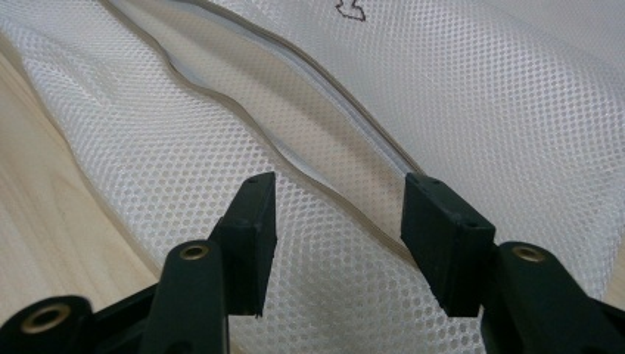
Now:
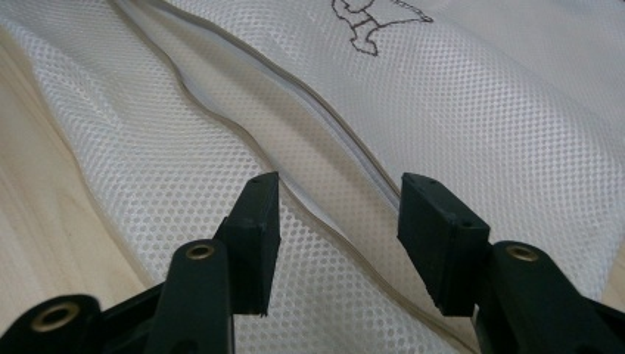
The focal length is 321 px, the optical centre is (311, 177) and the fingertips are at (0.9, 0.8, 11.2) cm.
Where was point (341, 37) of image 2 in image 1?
[326, 4]
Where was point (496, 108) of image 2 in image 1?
[493, 63]
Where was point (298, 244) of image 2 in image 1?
[300, 211]
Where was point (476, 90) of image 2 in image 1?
[471, 47]
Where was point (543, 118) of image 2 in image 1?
[544, 69]
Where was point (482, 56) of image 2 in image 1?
[474, 12]
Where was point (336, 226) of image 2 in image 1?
[341, 193]
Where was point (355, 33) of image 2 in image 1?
[341, 0]
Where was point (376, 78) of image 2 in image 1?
[365, 43]
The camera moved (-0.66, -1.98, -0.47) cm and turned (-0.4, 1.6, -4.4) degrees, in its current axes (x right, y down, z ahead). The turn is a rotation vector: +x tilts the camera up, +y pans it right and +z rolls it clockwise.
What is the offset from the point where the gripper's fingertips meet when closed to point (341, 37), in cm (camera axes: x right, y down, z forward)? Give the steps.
Same point in image 1: (326, 4)
Lens distortion: small
With the camera's turn undone = (326, 4) rotated by (0.4, -1.6, 4.4) degrees = (330, 3)
Shift in y = 3 − 37 = -34 px
Pixels from centre = 3 − 177 = -174 px
Depth = (focal length × move down − pixels from centre × move ahead) / shift = (321 × (-1.98) − (-174) × (-0.47)) / (-34) = (-635.58 − 81.78) / (-34) = -717.36 / (-34) = 21.1 cm
Right of the camera = (x − centre x) × depth / focal length = (341 − 311) × 21.1 / 321 = 2.0 cm
Down from the camera = (y − centre y) × depth / focal length = (37 − 177) × 21.1 / 321 = -9.2 cm
From the fingertips = (right, down, depth) − fingertips = (2.0, -9.2, 21.1) − (0.9, 0.8, 11.2) = (1.1, -10.0, 9.9) cm
Between the fingers? no
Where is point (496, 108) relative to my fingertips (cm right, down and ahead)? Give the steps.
Same point in image 1: (493, 63)
Lens distortion: small
With the camera's turn undone = (493, 63) rotated by (0.4, -1.6, 4.4) degrees = (490, 76)
Shift in y = 76 − 108 = -32 px
Pixels from centre = 76 − 177 = -101 px
Depth = (focal length × move down − pixels from centre × move ahead) / shift = (321 × (-1.98) − (-101) × (-0.47)) / (-32) = (-635.58 − 47.47) / (-32) = -683.05 / (-32) = 21.3 cm
Right of the camera = (x − centre x) × depth / focal length = (496 − 311) × 21.3 / 321 = 12.3 cm
Down from the camera = (y − centre y) × depth / focal length = (108 − 177) × 21.3 / 321 = -4.6 cm
From the fingertips = (right, down, depth) − fingertips = (12.3, -4.6, 21.3) − (0.9, 0.8, 11.2) = (11.4, -5.4, 10.1) cm
Between the fingers? no
